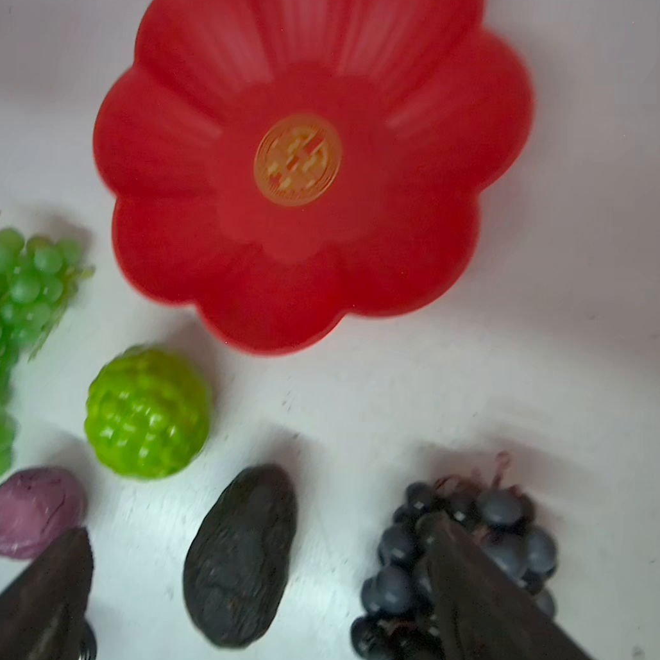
Input: Does the end effector need a leftward or rightward shift to align with the small purple fruit?
Output: left
Input: Does the end effector need a leftward or rightward shift to align with the blackish avocado?
Output: left
Input: Does the end effector need a leftward or rightward shift to align with the bumpy green ball?
Output: left
Input: What's the along-axis gap between the gripper tips and the blackish avocado? (Unit: cm) Just the number.
Output: 8.3
